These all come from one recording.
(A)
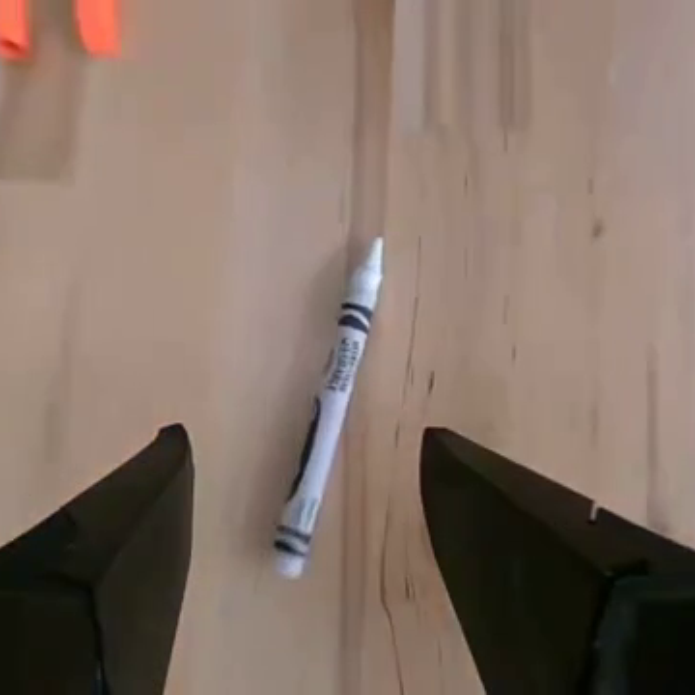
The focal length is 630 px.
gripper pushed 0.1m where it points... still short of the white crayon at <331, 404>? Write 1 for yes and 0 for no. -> 0
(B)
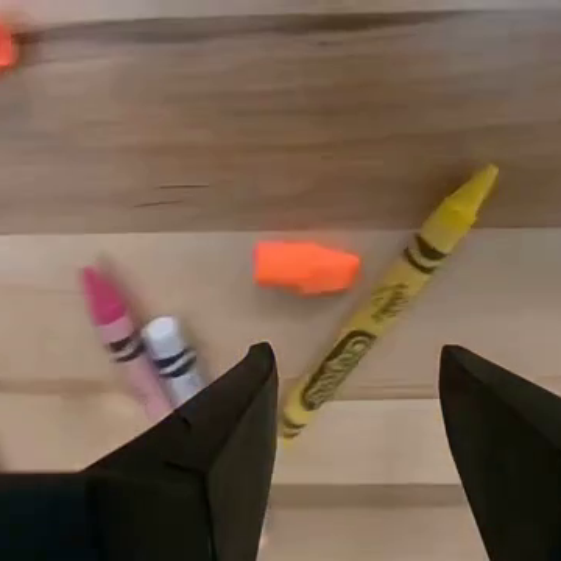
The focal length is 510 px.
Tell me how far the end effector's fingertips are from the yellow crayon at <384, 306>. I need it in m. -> 0.018m.
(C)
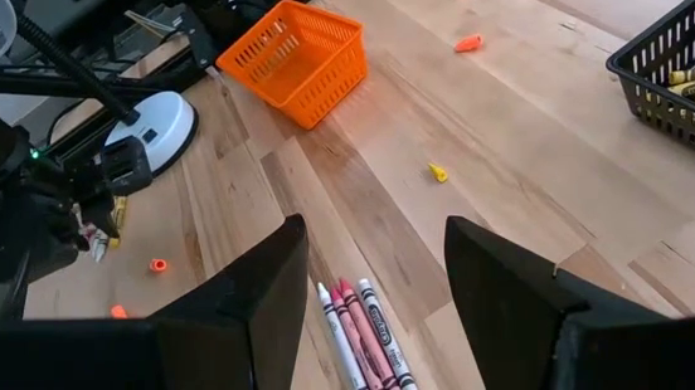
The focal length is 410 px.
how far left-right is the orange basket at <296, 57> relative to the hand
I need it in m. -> Left by 0.069m.
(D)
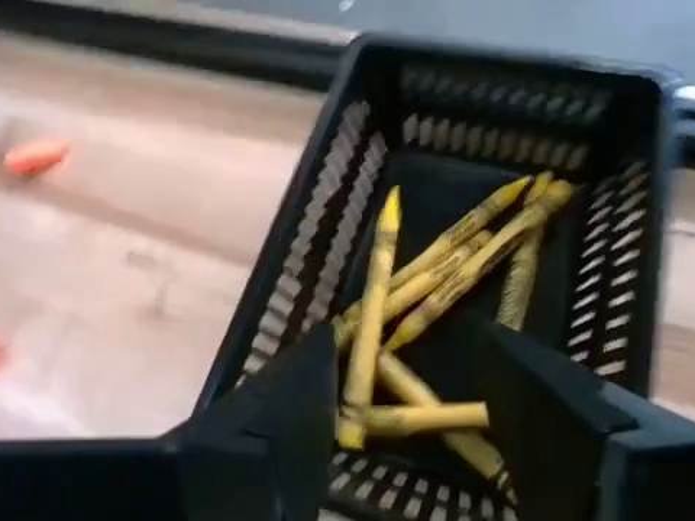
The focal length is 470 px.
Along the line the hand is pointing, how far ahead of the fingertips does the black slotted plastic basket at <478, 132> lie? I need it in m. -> 0.101m.
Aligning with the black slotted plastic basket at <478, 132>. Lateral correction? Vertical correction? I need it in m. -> Right by 0.033m, up by 0.037m.
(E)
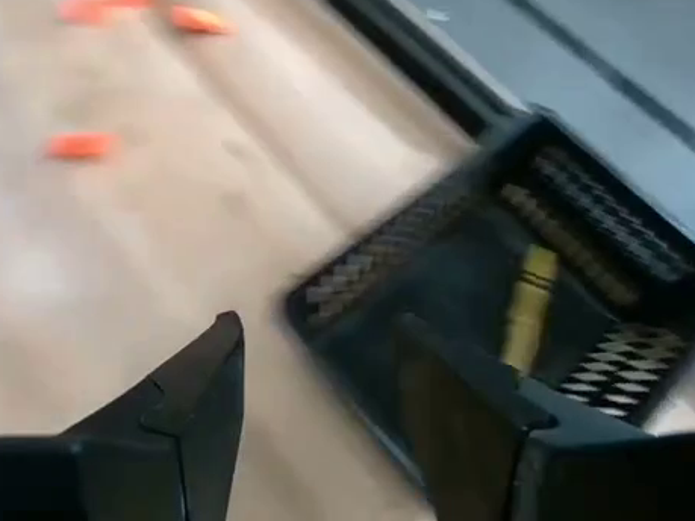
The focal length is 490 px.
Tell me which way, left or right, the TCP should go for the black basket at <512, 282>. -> Right.
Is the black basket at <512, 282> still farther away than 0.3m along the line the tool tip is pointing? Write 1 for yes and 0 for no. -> 0
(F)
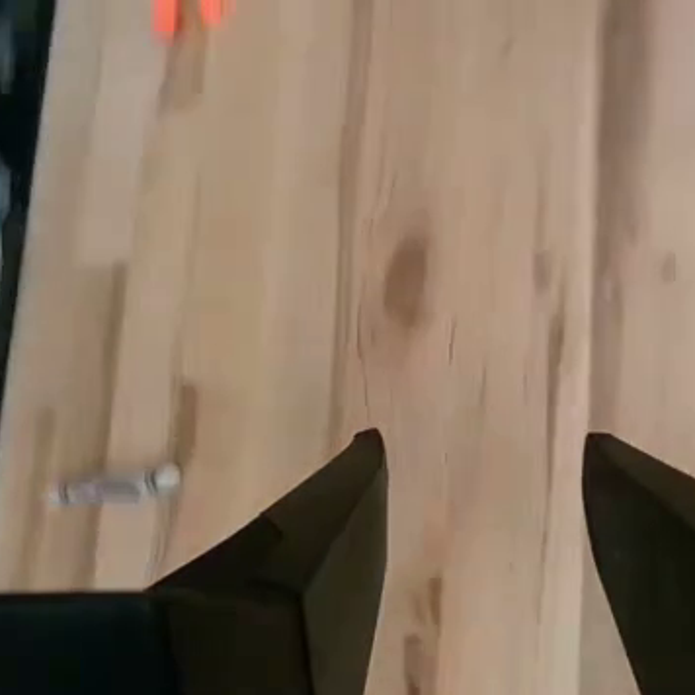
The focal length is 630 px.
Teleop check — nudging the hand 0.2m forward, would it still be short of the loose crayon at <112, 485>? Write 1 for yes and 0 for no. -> 0
